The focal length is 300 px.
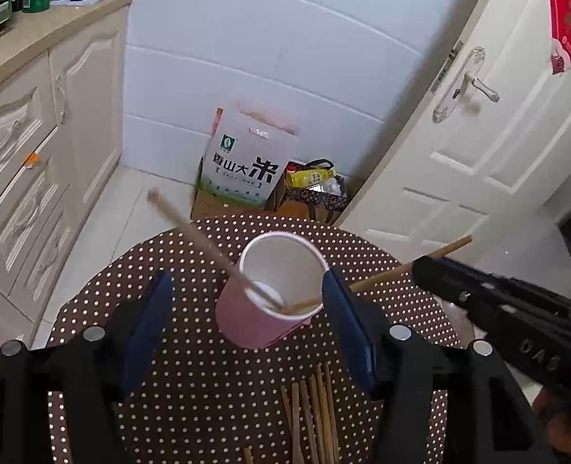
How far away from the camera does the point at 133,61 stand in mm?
807

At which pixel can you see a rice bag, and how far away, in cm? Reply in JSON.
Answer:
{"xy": [241, 160], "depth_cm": 95.2}

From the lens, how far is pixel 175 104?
955mm

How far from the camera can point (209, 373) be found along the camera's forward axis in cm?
27.1

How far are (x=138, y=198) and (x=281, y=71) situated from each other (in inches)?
30.31

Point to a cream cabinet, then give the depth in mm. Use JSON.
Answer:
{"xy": [16, 151], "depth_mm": 417}

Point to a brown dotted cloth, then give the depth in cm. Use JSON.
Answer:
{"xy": [197, 390], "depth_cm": 25.7}

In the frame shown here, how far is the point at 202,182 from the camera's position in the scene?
3.439 feet

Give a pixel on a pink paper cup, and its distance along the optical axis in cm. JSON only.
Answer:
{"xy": [260, 329], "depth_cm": 24.8}

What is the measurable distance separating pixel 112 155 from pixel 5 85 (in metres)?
0.762

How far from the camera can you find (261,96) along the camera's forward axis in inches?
36.94

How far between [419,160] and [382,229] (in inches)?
14.21

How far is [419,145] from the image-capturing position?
803 mm

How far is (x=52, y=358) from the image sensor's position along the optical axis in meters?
0.057

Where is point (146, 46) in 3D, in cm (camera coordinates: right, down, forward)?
(-44.0, -60.0, 76.9)

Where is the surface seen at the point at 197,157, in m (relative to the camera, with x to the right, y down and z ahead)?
(-0.354, -0.299, 1.154)

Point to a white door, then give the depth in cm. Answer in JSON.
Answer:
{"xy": [490, 92], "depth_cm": 59.3}

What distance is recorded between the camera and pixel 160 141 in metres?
1.093

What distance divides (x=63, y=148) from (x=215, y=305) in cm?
67.0

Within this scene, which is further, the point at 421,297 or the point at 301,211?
the point at 301,211

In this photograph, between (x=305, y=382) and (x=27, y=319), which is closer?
(x=305, y=382)

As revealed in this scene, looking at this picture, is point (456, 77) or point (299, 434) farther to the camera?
point (456, 77)
